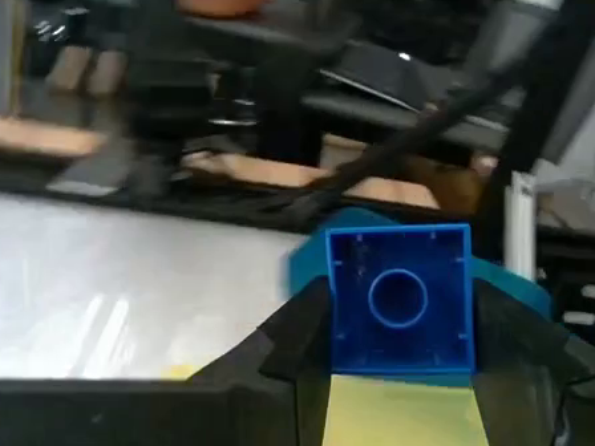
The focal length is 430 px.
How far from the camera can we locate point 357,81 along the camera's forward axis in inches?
29.72

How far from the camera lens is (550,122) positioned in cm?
43.3

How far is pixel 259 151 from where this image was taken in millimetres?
763

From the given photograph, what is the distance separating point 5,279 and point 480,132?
704 millimetres

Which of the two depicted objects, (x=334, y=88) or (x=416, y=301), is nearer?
(x=416, y=301)

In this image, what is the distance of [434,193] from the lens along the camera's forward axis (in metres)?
0.662

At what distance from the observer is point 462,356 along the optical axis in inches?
3.57

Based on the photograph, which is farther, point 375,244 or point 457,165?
point 457,165

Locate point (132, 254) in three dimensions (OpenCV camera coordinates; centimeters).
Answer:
(-14.2, 2.7, 39.0)

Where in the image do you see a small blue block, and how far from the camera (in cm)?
(397, 301), 9.9 cm

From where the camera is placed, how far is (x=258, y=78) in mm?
700

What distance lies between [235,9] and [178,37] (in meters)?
0.331

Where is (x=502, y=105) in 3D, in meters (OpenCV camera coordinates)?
(0.215, -0.123, 0.428)

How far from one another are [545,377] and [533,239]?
407 mm

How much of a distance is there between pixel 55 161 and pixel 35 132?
0.295 ft

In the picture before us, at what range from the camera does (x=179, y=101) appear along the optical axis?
0.400 metres

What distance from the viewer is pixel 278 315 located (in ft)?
0.274

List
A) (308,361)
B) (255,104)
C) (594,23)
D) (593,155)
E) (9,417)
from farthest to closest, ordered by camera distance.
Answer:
(593,155)
(255,104)
(594,23)
(308,361)
(9,417)
